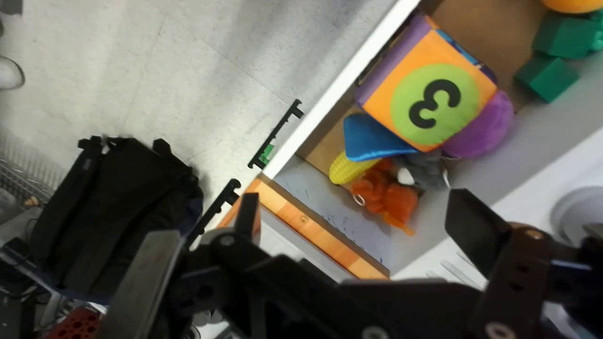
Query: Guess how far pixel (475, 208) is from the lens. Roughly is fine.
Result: 14 centimetres
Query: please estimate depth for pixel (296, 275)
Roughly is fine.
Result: 9 centimetres
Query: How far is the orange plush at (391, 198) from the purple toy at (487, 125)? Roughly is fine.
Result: 11 centimetres
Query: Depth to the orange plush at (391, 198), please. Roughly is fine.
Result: 35 centimetres
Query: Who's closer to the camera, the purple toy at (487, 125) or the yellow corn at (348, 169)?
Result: The purple toy
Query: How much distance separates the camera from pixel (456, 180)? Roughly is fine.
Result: 34 centimetres
